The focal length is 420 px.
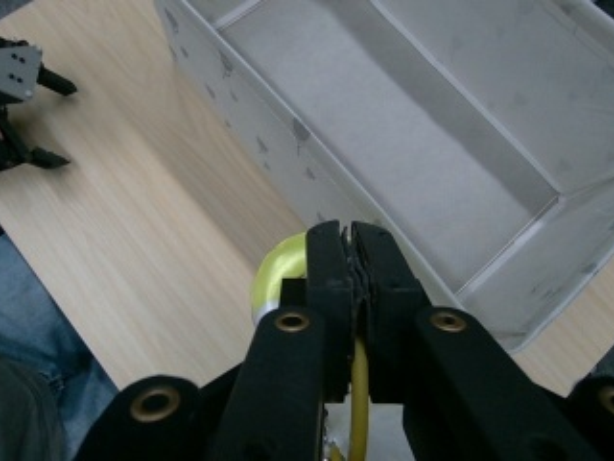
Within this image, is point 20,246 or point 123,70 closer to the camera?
point 20,246

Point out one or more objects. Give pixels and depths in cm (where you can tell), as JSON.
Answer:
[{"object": "ring toy", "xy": [281, 275]}, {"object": "open bin", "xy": [438, 116], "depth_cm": 52.9}]

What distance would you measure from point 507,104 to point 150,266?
1.512 ft

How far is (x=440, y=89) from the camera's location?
1.765 ft

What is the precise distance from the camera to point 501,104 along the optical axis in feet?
1.660

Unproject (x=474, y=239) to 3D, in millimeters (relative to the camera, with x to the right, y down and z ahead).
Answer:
(199, 10, 492)

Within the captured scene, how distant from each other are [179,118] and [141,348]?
0.906ft

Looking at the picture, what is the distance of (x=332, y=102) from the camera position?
1.728ft

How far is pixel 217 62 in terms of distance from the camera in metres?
0.351

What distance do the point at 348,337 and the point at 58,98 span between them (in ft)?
1.866

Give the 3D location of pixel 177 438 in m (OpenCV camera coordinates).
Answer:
(-0.016, 0.026, 0.051)

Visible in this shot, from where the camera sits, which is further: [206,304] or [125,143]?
[125,143]

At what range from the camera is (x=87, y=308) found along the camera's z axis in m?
0.457

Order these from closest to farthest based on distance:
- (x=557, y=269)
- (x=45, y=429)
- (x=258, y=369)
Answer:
(x=258, y=369), (x=557, y=269), (x=45, y=429)

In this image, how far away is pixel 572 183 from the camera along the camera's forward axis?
1.601 ft

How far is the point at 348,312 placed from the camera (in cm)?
8.2

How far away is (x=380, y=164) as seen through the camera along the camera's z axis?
0.509 m

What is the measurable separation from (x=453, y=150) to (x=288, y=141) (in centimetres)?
27.0
